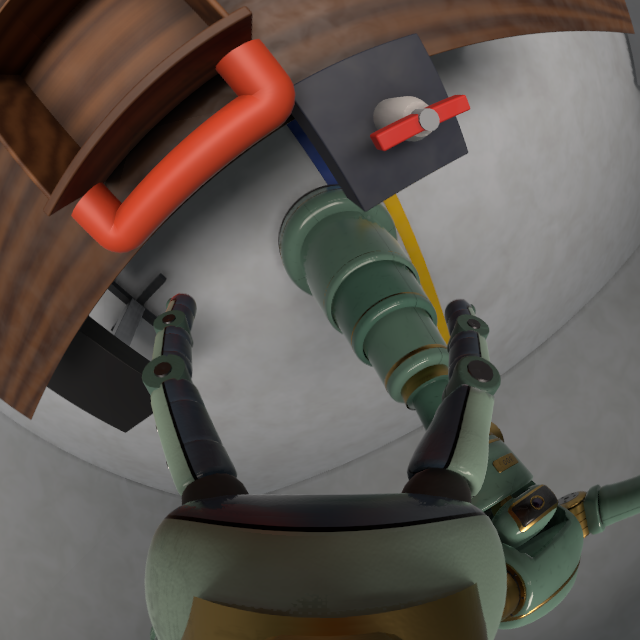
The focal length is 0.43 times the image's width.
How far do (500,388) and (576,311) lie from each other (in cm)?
138.2

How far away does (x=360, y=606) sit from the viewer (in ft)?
0.054

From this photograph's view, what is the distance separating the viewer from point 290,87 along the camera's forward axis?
146mm

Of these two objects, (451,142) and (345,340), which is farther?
(345,340)

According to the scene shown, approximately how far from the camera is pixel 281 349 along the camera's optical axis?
4.960 feet

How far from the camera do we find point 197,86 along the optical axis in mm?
176

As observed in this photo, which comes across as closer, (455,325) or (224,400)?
(455,325)

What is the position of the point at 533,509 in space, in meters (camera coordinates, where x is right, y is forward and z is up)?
(0.288, 0.228, -0.256)

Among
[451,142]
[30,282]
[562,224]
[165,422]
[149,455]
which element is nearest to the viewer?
[165,422]

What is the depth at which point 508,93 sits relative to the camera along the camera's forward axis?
2.600 ft

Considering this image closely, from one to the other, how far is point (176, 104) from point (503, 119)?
4.859 ft

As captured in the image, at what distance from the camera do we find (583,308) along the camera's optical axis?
7.297 feet

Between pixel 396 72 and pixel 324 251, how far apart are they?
0.632 m

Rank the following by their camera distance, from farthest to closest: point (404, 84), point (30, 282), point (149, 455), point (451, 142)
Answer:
point (149, 455) > point (30, 282) > point (451, 142) > point (404, 84)

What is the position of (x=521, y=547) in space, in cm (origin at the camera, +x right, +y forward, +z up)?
(34.6, 26.4, -39.0)

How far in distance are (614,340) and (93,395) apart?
4214 millimetres

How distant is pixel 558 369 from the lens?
212.3 cm

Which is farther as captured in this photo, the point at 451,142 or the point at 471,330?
the point at 451,142

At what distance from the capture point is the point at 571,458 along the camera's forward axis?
1.568m

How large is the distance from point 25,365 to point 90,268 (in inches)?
13.02

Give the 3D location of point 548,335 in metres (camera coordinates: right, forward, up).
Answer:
(2.546, 2.330, -0.173)

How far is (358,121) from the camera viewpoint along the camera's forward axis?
19.5cm

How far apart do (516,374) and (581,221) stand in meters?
1.708
